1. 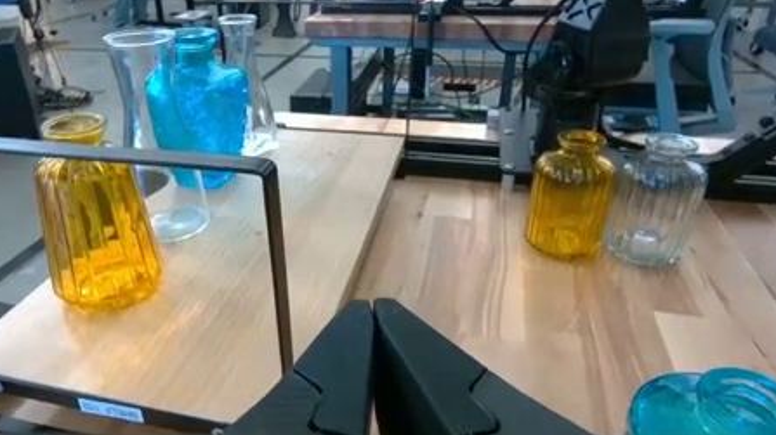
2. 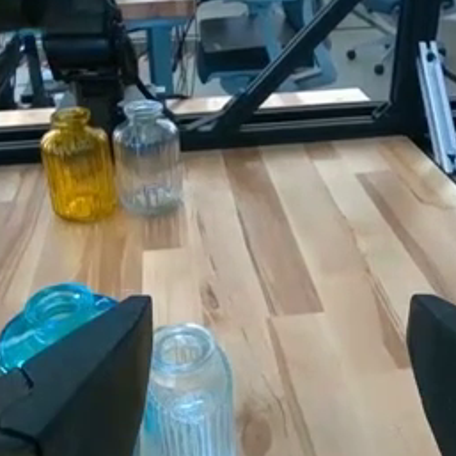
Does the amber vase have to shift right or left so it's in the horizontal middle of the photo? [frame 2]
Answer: right
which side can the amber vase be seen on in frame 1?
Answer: right
